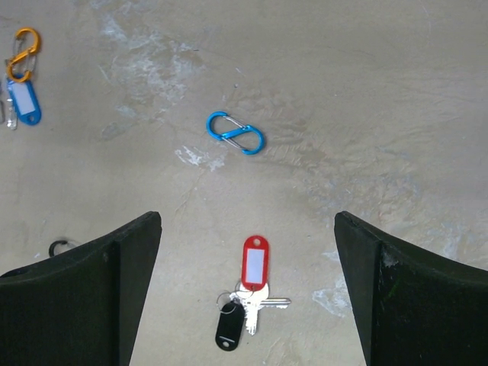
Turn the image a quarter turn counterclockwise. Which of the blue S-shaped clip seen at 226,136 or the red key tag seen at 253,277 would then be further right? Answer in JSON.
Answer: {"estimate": "the red key tag"}
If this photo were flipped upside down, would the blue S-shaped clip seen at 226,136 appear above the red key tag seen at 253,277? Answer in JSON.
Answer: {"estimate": "no"}
